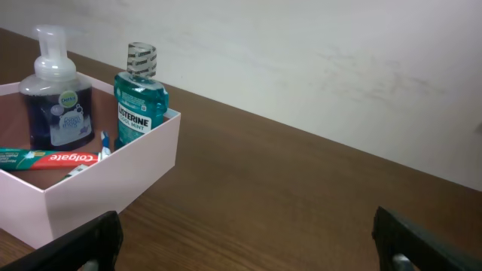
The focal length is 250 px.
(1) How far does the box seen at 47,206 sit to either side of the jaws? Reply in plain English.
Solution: Close to 15.0 centimeters to the left.
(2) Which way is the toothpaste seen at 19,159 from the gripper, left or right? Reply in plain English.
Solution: Hmm, left.
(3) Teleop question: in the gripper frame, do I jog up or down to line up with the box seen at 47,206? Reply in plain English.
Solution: To aim directly at the box seen at 47,206, the end effector must shift, in its own frame, down.
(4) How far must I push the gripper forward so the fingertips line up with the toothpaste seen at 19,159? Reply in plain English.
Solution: About 18.4 centimeters.
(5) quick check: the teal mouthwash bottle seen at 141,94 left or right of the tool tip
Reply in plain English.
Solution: It's left for the teal mouthwash bottle seen at 141,94.
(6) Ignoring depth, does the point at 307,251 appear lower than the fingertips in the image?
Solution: Yes.
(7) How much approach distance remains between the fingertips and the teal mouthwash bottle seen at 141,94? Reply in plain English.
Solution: I'd say 21.1 centimeters.
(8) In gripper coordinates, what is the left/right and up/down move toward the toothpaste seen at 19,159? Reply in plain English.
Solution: Aligning the claw with the toothpaste seen at 19,159 in the gripper's frame takes 27.1 centimeters to the left and 8.0 centimeters down.
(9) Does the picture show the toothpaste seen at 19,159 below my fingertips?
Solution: No.
